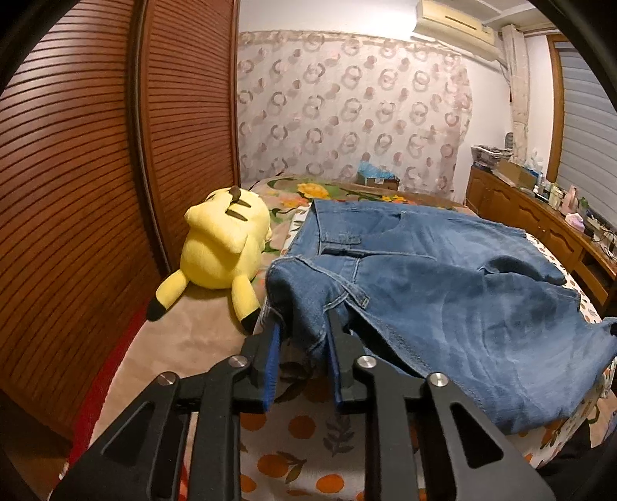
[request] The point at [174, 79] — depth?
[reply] Approx. 0.519m.
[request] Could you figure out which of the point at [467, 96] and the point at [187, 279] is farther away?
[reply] The point at [467, 96].
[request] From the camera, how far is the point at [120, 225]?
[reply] Approx. 0.489m.
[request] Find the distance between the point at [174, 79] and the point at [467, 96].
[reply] Approx. 2.220m.
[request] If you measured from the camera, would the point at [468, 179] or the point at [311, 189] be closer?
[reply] The point at [311, 189].
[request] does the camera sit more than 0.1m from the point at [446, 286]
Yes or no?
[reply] Yes.
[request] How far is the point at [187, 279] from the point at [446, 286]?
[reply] Approx. 0.547m.
